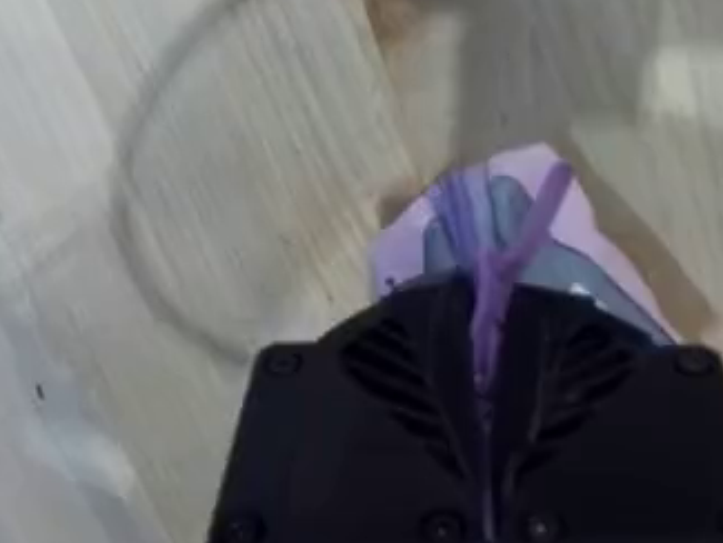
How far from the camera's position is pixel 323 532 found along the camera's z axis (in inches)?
5.24

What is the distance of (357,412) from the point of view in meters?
0.16

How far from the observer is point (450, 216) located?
209 mm

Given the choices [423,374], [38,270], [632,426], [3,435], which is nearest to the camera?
[632,426]

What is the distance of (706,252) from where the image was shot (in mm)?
261

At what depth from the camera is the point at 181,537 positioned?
0.33 meters

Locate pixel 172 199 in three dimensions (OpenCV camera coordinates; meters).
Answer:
(-0.061, -0.024, 0.280)

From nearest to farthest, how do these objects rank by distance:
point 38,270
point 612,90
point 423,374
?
point 423,374 < point 612,90 < point 38,270

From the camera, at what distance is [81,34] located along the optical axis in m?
0.27

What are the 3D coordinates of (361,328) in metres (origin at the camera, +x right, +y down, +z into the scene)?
(0.000, 0.012, 0.174)

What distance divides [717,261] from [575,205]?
0.06 metres

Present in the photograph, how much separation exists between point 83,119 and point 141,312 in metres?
0.07

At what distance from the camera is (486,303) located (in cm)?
18.6

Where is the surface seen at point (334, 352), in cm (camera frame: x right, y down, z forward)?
(-0.5, 1.6, 16.9)

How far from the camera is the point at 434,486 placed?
0.451 ft

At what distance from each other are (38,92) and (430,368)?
17.5 centimetres

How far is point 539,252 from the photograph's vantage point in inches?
7.95

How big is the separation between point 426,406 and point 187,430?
0.560 feet

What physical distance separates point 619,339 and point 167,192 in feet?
0.55

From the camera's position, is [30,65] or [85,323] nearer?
[30,65]

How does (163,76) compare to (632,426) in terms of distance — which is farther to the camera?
(163,76)

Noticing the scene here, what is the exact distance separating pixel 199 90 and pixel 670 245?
0.16m

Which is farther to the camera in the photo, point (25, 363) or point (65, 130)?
point (25, 363)
